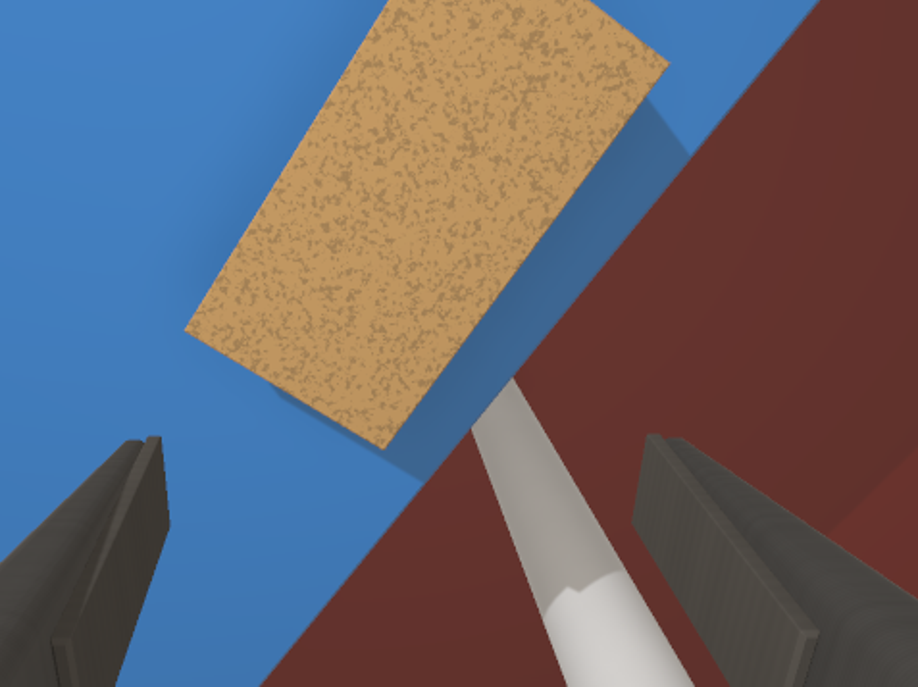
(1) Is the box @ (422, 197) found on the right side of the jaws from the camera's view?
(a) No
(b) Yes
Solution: (b)
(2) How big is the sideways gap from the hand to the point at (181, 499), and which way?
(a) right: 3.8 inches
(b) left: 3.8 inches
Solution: (b)
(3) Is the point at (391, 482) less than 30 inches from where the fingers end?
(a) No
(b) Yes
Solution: (b)
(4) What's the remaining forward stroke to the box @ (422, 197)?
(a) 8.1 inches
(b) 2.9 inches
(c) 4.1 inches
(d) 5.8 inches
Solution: (a)
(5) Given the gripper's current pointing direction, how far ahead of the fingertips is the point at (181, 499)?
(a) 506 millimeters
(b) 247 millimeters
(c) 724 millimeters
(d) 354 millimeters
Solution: (b)
